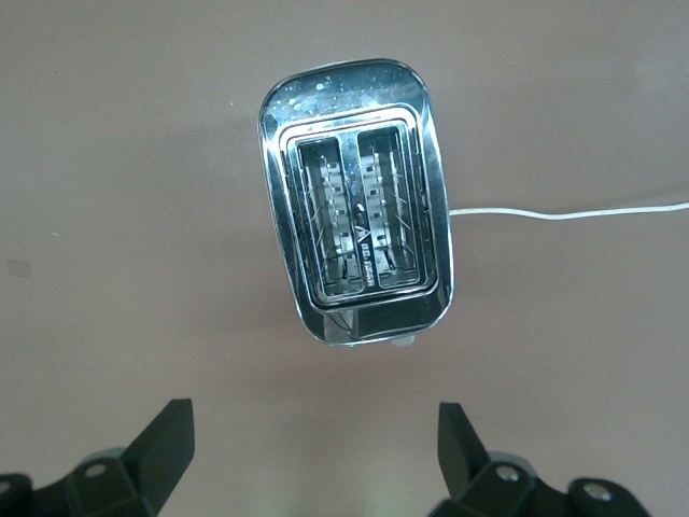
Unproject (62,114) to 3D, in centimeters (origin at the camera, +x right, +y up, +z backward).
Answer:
(-35.7, 18.3, -51.8)

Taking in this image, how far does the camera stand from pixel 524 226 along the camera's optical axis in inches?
22.03

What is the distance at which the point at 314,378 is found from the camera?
606mm

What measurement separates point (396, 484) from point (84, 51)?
0.74 m

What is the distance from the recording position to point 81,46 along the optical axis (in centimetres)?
50.1

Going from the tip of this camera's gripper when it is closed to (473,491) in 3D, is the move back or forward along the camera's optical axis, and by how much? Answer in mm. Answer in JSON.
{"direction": "back", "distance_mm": 64}

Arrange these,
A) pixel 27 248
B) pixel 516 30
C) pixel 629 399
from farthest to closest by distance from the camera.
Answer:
pixel 629 399
pixel 27 248
pixel 516 30

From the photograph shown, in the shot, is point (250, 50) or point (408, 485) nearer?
point (250, 50)

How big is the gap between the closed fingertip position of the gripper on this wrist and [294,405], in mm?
482

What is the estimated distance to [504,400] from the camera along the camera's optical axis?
0.62m

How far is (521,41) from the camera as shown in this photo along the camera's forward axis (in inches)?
19.99

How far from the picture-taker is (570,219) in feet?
1.83

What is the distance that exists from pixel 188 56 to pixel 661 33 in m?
0.58

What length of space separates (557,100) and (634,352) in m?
0.38

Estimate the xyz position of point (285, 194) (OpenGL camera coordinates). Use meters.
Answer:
(-0.053, 0.057, -0.360)

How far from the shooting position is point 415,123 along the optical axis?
0.35m

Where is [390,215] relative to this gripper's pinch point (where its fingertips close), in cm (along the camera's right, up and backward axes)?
(5.0, 10.0, -21.7)

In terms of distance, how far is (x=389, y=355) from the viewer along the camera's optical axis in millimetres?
600

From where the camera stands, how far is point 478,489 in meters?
0.10

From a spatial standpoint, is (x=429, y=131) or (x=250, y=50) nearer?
(x=429, y=131)

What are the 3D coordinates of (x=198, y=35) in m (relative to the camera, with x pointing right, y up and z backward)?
(-0.180, 0.273, -0.501)

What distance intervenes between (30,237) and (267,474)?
1.572ft

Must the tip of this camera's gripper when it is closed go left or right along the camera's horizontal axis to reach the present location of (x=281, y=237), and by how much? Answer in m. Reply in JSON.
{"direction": "left", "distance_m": 0.048}

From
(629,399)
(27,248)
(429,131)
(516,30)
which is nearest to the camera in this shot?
(429,131)

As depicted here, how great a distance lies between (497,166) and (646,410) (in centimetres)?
44.4

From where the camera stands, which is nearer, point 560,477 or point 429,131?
point 429,131

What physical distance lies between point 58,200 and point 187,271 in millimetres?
189
